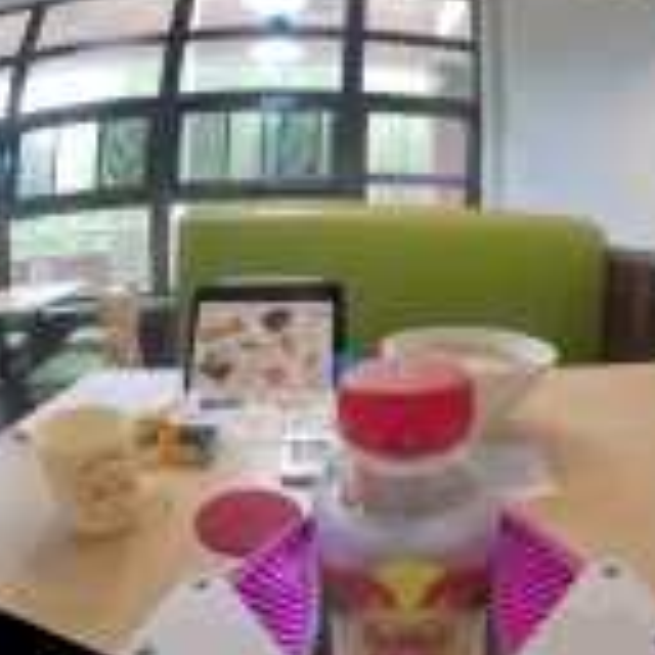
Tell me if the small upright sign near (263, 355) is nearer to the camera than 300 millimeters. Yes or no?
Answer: No.
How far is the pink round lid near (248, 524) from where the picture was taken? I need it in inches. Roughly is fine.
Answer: About 13 inches from the camera.
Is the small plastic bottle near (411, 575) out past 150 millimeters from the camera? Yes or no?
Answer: No.
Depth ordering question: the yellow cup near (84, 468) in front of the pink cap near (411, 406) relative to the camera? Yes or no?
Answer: No.
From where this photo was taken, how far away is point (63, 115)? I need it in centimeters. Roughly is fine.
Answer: Roughly 259 centimeters.
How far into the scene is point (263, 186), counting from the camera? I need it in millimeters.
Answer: Point (263, 186) sits about 2912 millimeters away.
